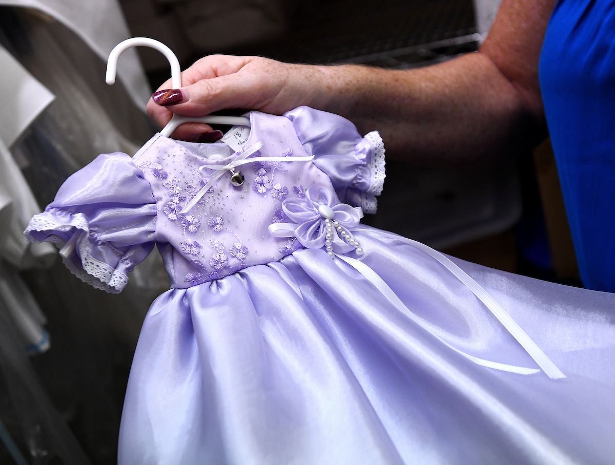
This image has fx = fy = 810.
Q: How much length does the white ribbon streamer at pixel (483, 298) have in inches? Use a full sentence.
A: The overall length of the white ribbon streamer at pixel (483, 298) works out to 6.9 inches.
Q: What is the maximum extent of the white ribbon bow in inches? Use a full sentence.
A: Judging from the image, the white ribbon bow is about 4.0 inches long.
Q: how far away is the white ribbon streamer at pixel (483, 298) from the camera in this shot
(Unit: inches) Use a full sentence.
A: The white ribbon streamer at pixel (483, 298) lies at roughly 22.0 inches from the camera.
